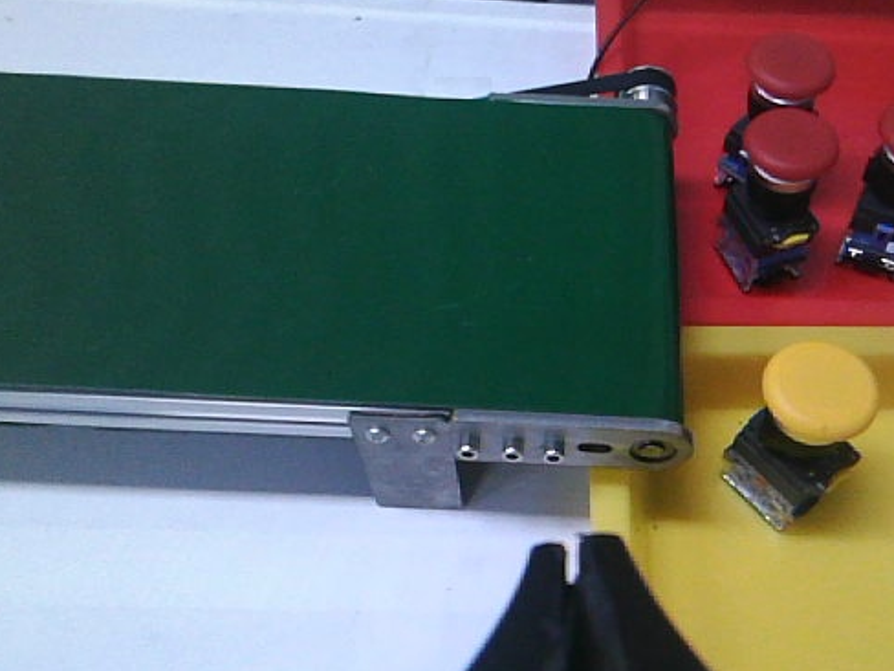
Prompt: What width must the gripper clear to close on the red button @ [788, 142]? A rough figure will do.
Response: Roughly 4 centimeters.

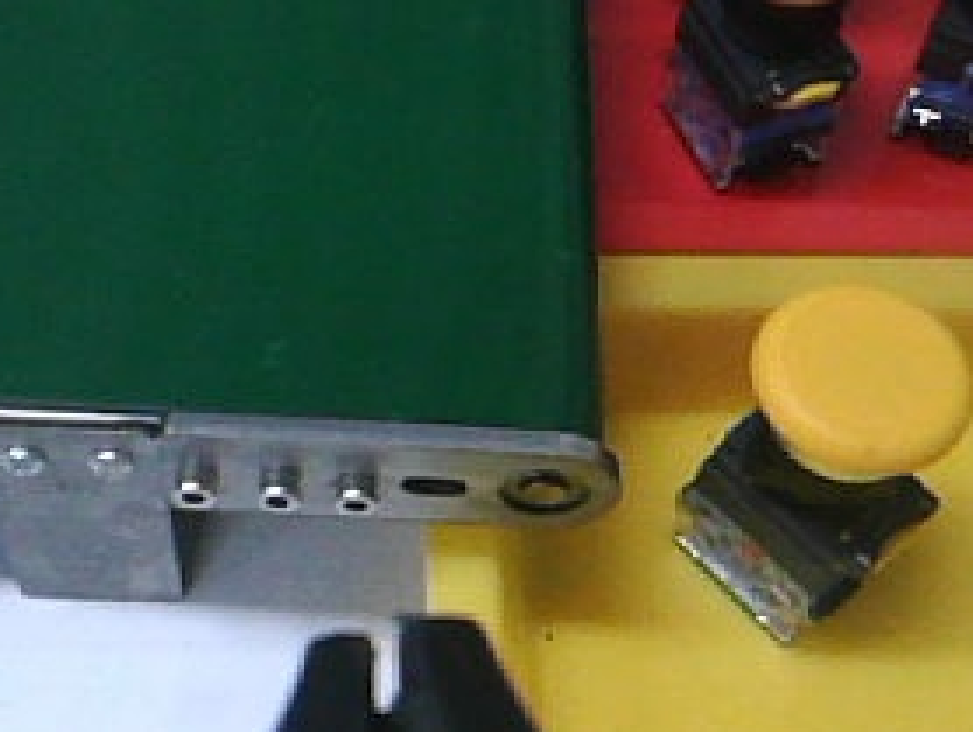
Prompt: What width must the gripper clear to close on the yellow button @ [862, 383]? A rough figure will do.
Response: Roughly 4 centimeters.

